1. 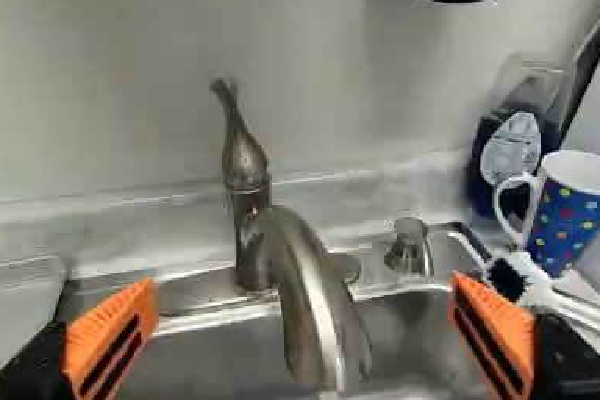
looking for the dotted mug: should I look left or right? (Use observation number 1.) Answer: Right.
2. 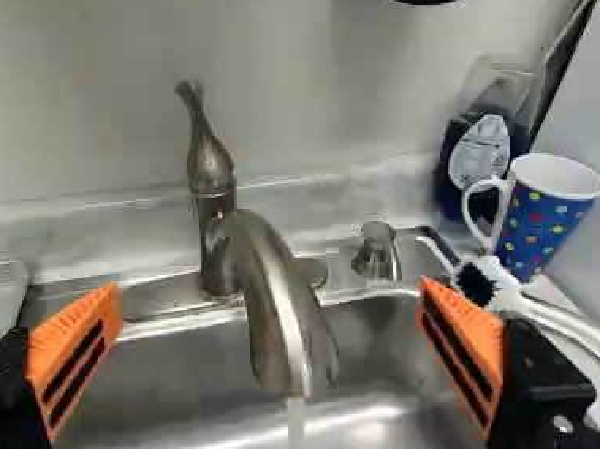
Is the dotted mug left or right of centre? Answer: Right.
